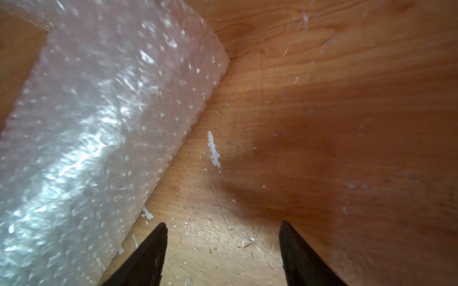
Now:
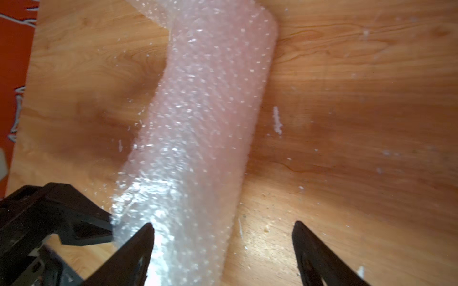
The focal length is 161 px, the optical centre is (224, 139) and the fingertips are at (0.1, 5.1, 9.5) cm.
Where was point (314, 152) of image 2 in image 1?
[261, 190]
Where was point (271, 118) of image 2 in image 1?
[207, 147]
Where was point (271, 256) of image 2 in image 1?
out of view
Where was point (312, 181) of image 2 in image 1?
[264, 230]
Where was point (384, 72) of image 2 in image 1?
[335, 70]
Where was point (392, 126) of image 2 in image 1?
[354, 146]
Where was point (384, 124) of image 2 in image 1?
[344, 144]
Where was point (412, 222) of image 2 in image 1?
[396, 283]
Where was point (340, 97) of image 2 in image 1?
[285, 111]
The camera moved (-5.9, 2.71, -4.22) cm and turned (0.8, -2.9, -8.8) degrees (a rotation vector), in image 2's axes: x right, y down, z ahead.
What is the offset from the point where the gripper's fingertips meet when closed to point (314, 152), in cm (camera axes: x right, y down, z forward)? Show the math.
Match in image 1: (261, 190)
Lens distortion: small
Without the rotation = (261, 190) rotated by (-0.8, 2.9, 8.8) degrees = (261, 199)
Disparity in x = 261 - 314 = -53 px
Pixels from centre = 261 - 224 = 37 px
Depth = (focal length * move right - pixels from centre * move ahead) / disparity = (161 * (-5.9) - 37 * (-4.22)) / (-53) = (-949.9 - (-156.14)) / (-53) = -793.76 / (-53) = 15.0 cm
Right of the camera = (x - centre x) * depth / focal length = (314 - 224) * 15.0 / 161 = 8.4 cm
Down from the camera = (y - centre y) * depth / focal length = (152 - 139) * 15.0 / 161 = 1.2 cm
From the fingertips = (right, down, depth) - fingertips = (8.4, 1.2, 15.0) - (0.1, 5.1, 9.5) = (8.3, -3.9, 5.5) cm
Would closing now pinch that exact spot? no
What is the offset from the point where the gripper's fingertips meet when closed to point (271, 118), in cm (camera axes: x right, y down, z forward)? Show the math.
Match in image 1: (207, 147)
Lens distortion: small
Without the rotation = (207, 147) rotated by (-0.8, 2.9, 8.8) degrees = (214, 147)
Disparity in x = 214 - 271 = -57 px
Pixels from centre = 214 - 224 = -10 px
Depth = (focal length * move right - pixels from centre * move ahead) / disparity = (161 * (-5.9) - (-10) * (-4.22)) / (-57) = (-949.9 - 42.2) / (-57) = -992.1 / (-57) = 17.4 cm
Right of the camera = (x - centre x) * depth / focal length = (271 - 224) * 17.4 / 161 = 5.1 cm
Down from the camera = (y - centre y) * depth / focal length = (118 - 139) * 17.4 / 161 = -2.3 cm
From the fingertips = (right, down, depth) - fingertips = (5.1, -2.3, 17.4) - (0.1, 5.1, 9.5) = (5.0, -7.4, 7.9) cm
Would closing now pinch that exact spot? no
